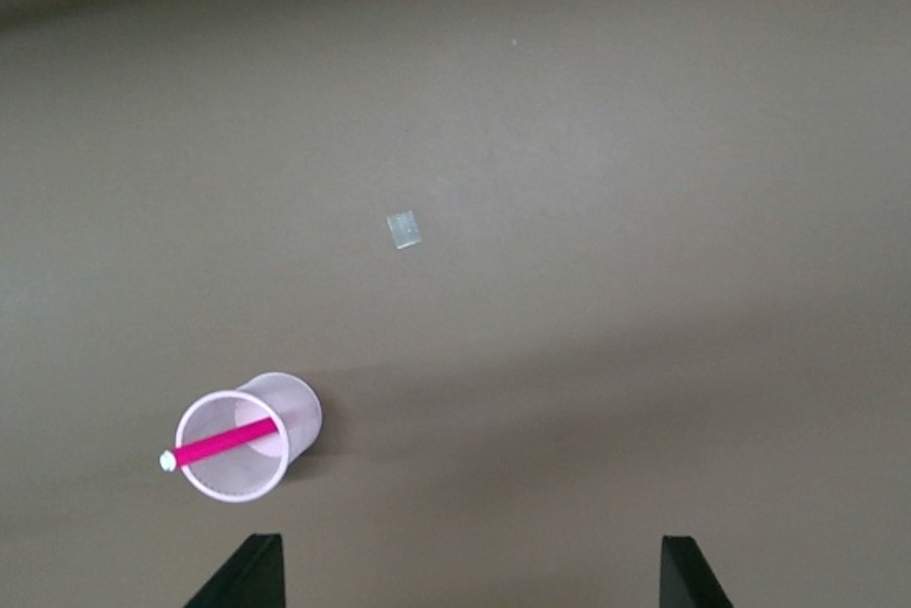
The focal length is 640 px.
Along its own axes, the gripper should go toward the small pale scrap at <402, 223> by 92 millimetres to the left and 103 millimetres up.
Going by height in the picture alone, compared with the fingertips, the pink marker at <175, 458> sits higher.
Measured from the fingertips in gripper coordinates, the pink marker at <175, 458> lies 252 millimetres to the left, 81 millimetres down and 317 millimetres forward.
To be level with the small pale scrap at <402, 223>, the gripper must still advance 421 millimetres.
